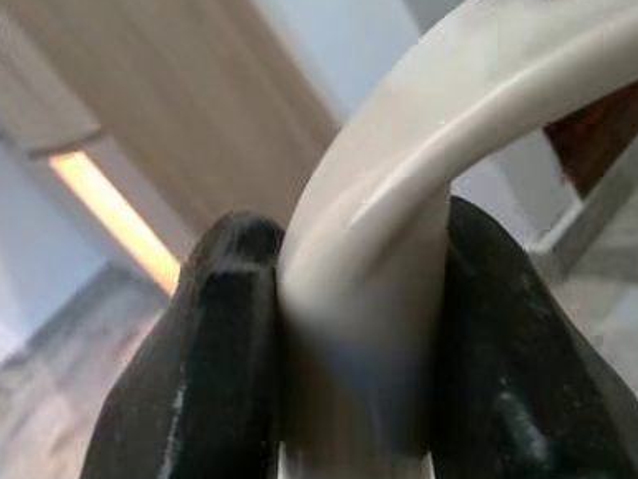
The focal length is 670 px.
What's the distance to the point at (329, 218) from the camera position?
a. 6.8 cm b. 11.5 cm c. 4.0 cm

a

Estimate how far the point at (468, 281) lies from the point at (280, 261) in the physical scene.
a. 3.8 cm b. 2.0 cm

b

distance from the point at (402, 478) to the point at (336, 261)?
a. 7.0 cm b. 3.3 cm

b

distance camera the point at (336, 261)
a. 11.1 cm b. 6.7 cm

b

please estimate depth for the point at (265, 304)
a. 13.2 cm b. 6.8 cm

b

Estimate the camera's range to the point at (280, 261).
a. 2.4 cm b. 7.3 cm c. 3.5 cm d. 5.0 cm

b

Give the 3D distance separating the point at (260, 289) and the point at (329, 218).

1.0 cm

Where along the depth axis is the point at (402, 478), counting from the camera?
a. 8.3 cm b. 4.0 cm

a

